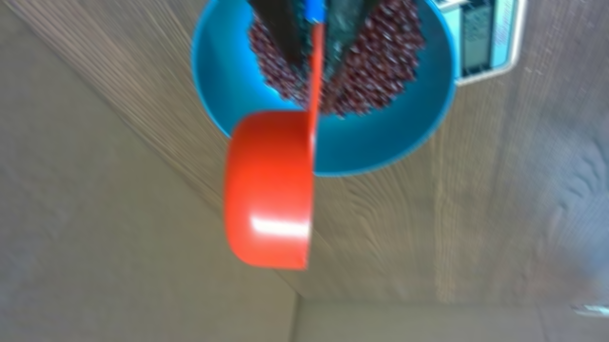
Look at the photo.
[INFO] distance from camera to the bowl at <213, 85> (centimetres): 22.1
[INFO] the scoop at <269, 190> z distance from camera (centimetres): 9.2
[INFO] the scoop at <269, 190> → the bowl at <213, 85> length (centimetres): 15.6
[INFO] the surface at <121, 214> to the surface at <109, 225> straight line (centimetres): 2.0
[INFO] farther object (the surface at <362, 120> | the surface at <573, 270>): surface at <573, 270>
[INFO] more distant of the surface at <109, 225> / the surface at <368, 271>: surface at <368, 271>
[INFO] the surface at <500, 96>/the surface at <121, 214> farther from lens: surface at <121, 214>
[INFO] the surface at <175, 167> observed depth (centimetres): 46.9
